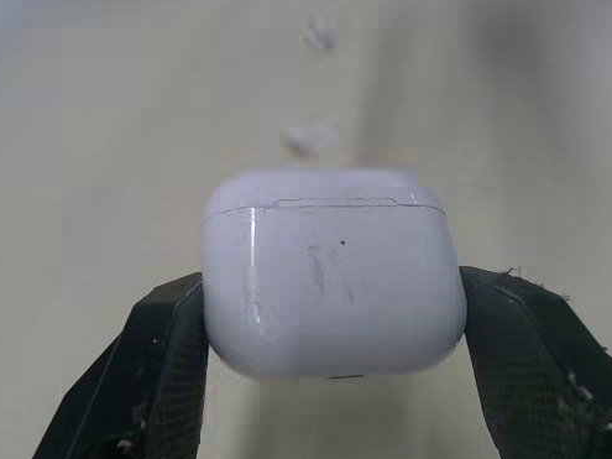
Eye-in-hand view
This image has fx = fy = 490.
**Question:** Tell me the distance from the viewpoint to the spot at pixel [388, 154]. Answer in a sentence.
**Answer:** The estimated depth of the spot at pixel [388, 154] from the camera is 249 millimetres.

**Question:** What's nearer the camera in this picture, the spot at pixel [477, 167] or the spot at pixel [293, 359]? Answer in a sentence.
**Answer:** Of the spot at pixel [477, 167] and the spot at pixel [293, 359], the shallower in depth is the spot at pixel [293, 359].

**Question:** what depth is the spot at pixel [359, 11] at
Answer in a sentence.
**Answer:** Relative to the camera, the spot at pixel [359, 11] sits at a depth of 378 millimetres.

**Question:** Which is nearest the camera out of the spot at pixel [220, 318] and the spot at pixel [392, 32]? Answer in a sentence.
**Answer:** Of the spot at pixel [220, 318] and the spot at pixel [392, 32], the one in front from the camera's view is the spot at pixel [220, 318].

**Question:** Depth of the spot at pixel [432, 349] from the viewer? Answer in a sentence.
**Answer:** Along the camera's viewing axis, the spot at pixel [432, 349] is 85 millimetres out.

